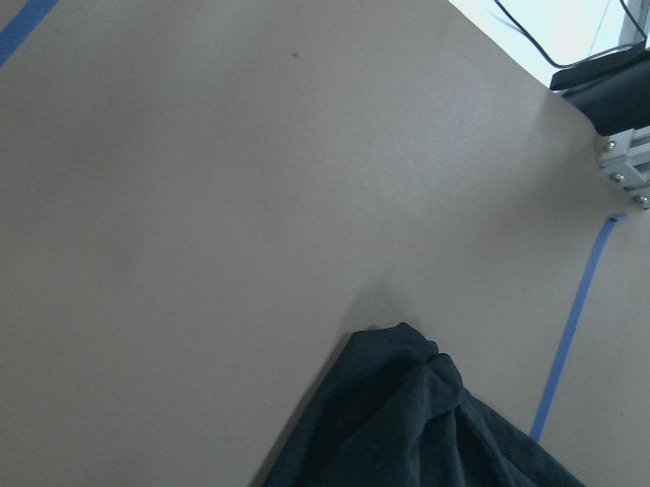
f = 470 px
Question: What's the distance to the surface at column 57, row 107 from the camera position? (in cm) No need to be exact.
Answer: The camera is 24 cm from the surface at column 57, row 107.

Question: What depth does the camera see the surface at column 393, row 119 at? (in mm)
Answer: The camera is 316 mm from the surface at column 393, row 119.

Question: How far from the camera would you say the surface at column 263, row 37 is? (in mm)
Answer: The surface at column 263, row 37 sits about 286 mm away.

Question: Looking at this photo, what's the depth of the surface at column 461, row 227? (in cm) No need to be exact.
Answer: Depth: 33 cm.

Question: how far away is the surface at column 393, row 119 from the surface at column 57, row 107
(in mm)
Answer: approx 198 mm

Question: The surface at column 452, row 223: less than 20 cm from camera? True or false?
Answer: False.

